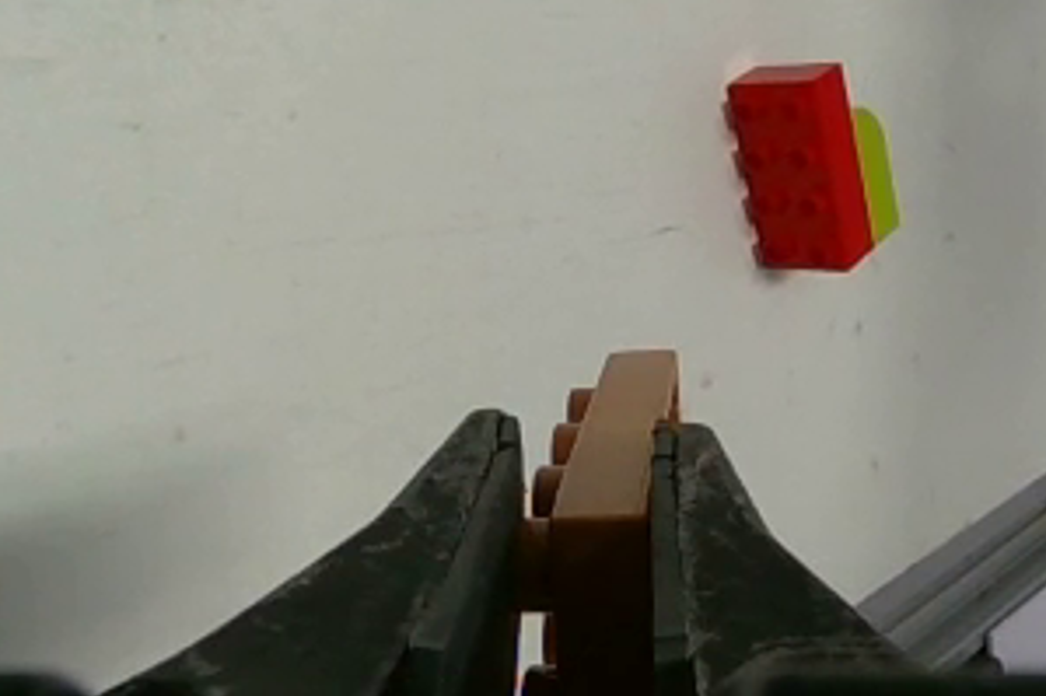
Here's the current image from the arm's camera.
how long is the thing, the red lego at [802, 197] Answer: Roughly 64 mm.
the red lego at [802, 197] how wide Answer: Roughly 35 mm.
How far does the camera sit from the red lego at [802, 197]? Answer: Roughly 432 mm.
